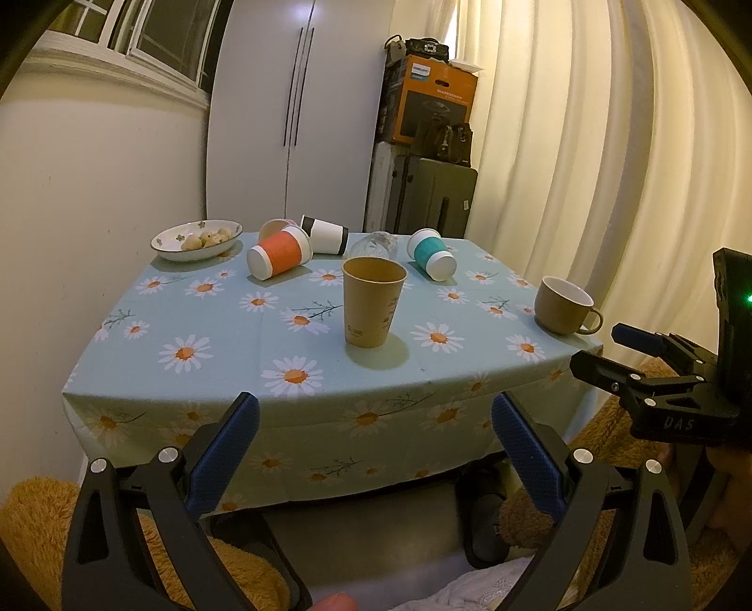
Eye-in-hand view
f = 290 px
sensor-to-daisy tablecloth distance - 32.3 centimeters.
the brown paper cup at <372, 308> - width - 5.8 centimeters.
viewer distance to the brown paper cup at <372, 308> - 30.2 centimeters.
the teal cup at <431, 253>/the orange cup at <278, 252> farther from lens - The teal cup.
front-most of the black-and-white cup at <325, 233>, the brown mug - The brown mug.
